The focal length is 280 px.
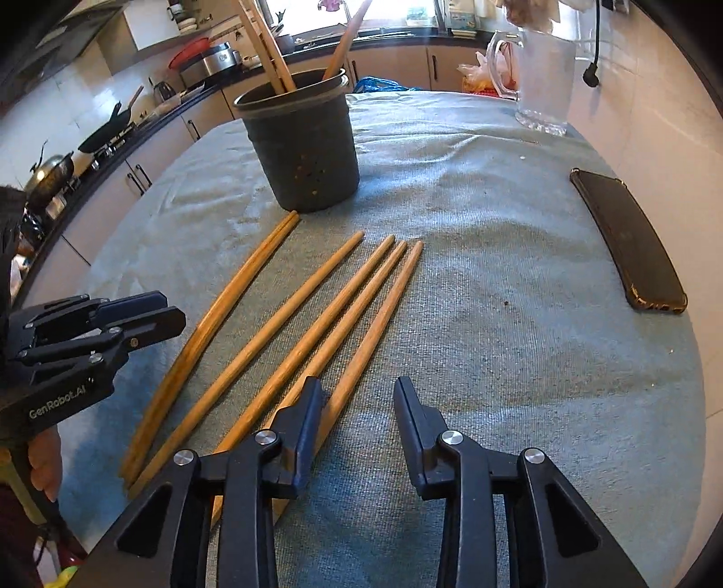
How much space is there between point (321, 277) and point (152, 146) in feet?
4.03

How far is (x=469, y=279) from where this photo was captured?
152 mm

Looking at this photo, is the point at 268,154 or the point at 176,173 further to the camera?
the point at 176,173

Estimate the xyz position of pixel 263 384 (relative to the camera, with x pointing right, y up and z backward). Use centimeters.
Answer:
(-5.0, -3.8, -14.0)

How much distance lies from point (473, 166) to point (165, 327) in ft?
0.89

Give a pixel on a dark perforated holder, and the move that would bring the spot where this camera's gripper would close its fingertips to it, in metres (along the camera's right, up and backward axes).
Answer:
(302, 149), offset (-0.037, 0.145, -0.031)

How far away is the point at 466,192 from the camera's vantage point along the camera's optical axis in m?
0.19

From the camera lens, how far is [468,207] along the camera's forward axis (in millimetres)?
184

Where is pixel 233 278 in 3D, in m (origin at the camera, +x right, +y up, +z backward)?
(-0.085, 0.024, -0.180)

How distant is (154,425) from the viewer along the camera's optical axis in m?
0.13

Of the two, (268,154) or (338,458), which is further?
(268,154)

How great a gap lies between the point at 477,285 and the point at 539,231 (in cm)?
7.7

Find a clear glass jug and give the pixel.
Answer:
(542, 76)

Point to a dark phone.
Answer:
(633, 244)

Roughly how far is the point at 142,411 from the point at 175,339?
0.06 m

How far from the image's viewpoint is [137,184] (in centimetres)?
75.5

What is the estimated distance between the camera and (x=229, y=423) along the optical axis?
5.16 inches

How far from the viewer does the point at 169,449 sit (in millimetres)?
121

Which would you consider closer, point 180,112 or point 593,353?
point 593,353

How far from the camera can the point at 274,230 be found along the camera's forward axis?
19.9cm
